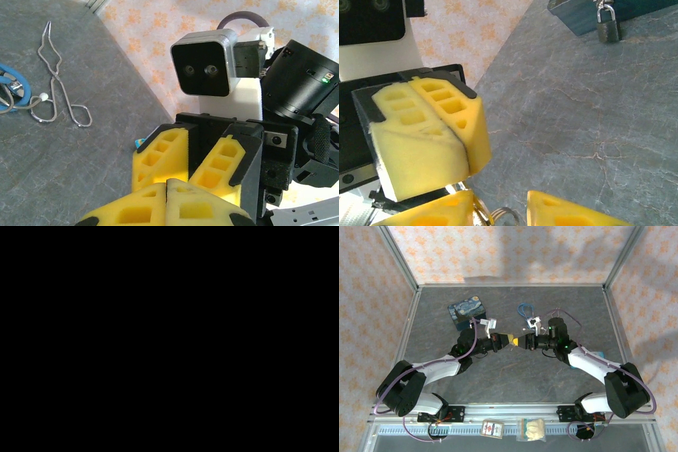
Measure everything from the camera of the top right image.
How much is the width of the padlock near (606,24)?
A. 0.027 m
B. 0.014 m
A
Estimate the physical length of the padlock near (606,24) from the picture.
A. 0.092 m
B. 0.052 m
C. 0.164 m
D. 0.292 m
B
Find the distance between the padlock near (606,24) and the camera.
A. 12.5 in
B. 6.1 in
A
